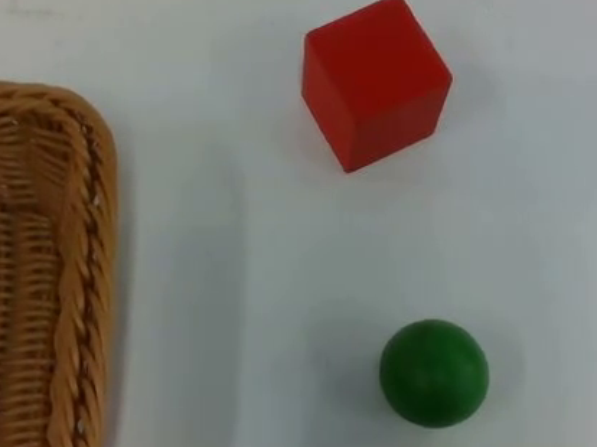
[request] Is the width of the green ball at (434, 372) above 2 centimeters?
Options: No | Yes
[reply] Yes
[request] What's the z-distance of the green ball at (434, 372) from the camera?
Options: 34 centimeters | 72 centimeters
[reply] 34 centimeters
[request] Report the depth value at the red cube at (377, 80).
Options: 38 centimeters | 66 centimeters
[reply] 38 centimeters
